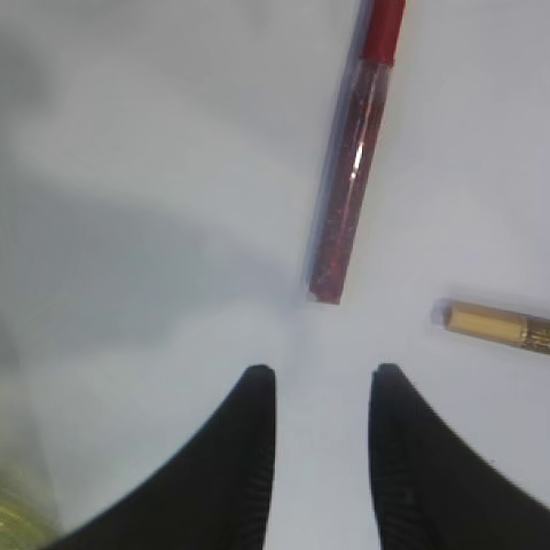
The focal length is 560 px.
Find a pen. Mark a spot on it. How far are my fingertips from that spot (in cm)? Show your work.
Where the fingertips would meet: pixel (323, 404), depth ~ 12.0 cm
Pen: pixel (377, 56), depth ~ 21.3 cm
Ahead = object depth - fingertip depth = 21.3 - 12.0 = 9.3 cm
Right of the fingertips ~ 2.2 cm
Down from the fingertips ~ -10.7 cm
Distance = sqrt(ahead**2 + right**2 + down**2) = sqrt(9.3**2 + 2.2**2 + (-10.7)**2) = 14.3 cm
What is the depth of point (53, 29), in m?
0.21
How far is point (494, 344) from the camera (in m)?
0.25
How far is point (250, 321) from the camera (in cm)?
23.9
